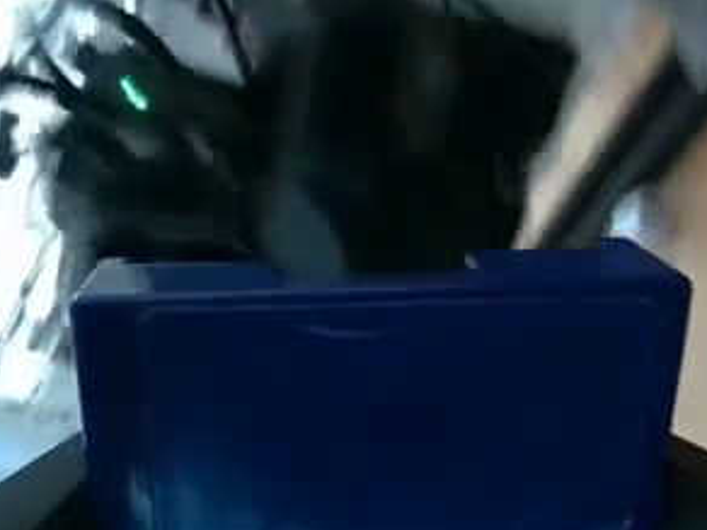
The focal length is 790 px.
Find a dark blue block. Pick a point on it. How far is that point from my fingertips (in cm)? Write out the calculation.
Where the fingertips would meet: pixel (370, 442), depth ≈ 11.0 cm
Dark blue block: pixel (374, 429), depth ≈ 7.9 cm
Forward = object depth − fingertip depth = 7.9 − 11.0 = -3.1 cm
Right of the fingertips ≈ -0.2 cm
Down from the fingertips ≈ -0.7 cm
Straight-line distance = √(forward² + right² + down²) = √((-3.1)² + (-0.2)² + (-0.7)²) = 3.2 cm
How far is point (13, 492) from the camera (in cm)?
7.8
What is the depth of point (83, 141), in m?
0.206
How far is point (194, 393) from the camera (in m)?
0.078
